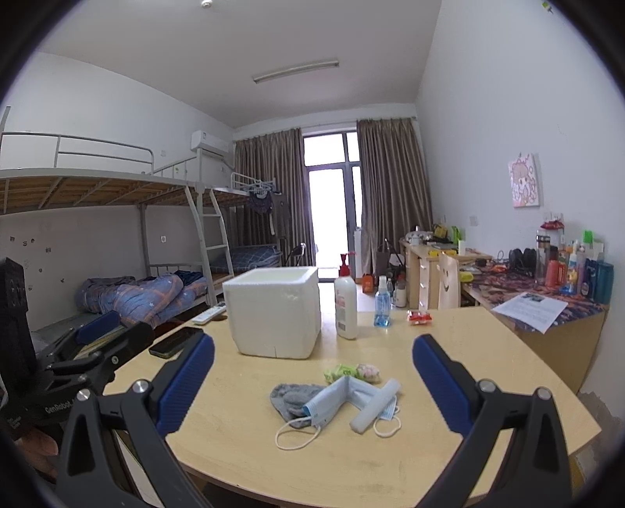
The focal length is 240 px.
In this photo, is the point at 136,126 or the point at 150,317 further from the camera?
the point at 136,126

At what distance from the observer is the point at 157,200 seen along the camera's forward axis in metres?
2.202

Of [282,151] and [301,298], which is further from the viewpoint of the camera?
[282,151]

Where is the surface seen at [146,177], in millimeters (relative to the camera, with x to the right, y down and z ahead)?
(-1224, -650, 1362)

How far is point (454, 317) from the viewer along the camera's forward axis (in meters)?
0.579

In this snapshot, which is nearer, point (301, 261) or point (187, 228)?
point (187, 228)

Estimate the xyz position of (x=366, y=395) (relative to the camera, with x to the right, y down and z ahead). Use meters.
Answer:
(0.077, 0.186, 0.304)

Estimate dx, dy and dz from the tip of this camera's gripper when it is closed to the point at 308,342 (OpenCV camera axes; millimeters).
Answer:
(-11, 114, 326)

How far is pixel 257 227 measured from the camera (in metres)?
4.149

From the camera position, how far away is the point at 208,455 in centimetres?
21.2

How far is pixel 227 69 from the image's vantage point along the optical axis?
2.138 meters

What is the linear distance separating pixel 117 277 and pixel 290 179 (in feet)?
9.925

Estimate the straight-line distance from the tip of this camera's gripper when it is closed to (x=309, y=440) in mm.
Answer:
220

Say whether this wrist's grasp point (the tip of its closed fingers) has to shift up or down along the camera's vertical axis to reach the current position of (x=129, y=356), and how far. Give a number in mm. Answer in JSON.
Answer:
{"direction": "down", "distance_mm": 21}

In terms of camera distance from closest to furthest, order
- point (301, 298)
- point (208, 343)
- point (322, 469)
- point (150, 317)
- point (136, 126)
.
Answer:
point (208, 343)
point (322, 469)
point (301, 298)
point (150, 317)
point (136, 126)

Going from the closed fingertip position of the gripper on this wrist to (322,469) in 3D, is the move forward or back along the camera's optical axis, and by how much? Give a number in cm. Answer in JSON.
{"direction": "forward", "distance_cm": 7.1}

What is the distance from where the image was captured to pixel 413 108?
3219mm

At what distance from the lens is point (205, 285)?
6.664ft

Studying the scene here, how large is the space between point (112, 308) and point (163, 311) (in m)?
0.414

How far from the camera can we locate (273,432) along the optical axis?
264 millimetres

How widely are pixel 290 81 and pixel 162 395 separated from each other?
3.758 metres

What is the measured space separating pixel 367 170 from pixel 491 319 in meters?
3.494

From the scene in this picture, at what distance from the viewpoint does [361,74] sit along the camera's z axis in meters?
2.501

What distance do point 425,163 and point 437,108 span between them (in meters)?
1.192

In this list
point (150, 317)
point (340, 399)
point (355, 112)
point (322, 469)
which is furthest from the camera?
point (355, 112)

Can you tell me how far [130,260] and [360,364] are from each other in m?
2.740

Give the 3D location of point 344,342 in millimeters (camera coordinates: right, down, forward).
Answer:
(72, 173, 524)
